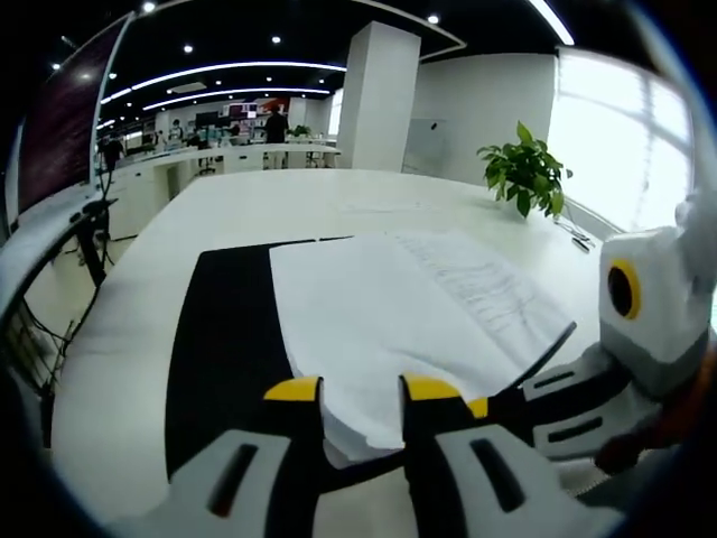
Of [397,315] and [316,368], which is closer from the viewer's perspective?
[316,368]

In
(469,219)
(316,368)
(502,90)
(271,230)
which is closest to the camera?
(316,368)

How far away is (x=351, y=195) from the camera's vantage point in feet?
2.029

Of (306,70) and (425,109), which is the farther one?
(306,70)

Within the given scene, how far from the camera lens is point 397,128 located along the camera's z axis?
259.4 centimetres

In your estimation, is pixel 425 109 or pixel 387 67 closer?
pixel 387 67

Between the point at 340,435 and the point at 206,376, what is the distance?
11.4 centimetres

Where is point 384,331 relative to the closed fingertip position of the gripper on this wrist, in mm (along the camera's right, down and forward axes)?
(18, -1, 96)

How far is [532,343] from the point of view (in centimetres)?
19.8

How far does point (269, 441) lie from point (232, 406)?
0.374ft

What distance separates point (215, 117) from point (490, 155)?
5.513 m

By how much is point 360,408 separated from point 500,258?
14.36 inches

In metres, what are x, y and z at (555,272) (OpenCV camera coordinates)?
(0.424, 0.009, 0.387)

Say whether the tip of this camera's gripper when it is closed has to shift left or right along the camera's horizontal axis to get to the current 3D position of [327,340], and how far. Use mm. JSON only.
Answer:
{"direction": "left", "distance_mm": 32}

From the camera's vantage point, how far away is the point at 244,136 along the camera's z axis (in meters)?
3.140

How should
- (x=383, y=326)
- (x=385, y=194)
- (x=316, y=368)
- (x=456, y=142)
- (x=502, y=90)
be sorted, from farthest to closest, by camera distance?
(x=456, y=142)
(x=502, y=90)
(x=385, y=194)
(x=383, y=326)
(x=316, y=368)

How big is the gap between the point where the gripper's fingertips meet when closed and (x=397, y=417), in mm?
56

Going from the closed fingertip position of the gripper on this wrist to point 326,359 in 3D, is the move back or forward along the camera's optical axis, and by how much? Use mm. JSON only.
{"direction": "forward", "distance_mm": 64}

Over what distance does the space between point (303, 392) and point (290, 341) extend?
11.3 centimetres

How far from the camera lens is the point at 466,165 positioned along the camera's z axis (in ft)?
8.508

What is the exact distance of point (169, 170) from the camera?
1884 mm

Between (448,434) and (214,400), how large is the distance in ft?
0.529

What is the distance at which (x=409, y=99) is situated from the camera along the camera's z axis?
2.396 meters

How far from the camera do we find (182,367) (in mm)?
143

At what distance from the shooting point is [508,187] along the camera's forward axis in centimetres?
71.3

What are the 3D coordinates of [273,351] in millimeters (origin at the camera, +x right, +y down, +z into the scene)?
(-73, 69, 180)

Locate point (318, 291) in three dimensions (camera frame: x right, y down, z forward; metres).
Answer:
(-0.046, 0.025, 0.252)
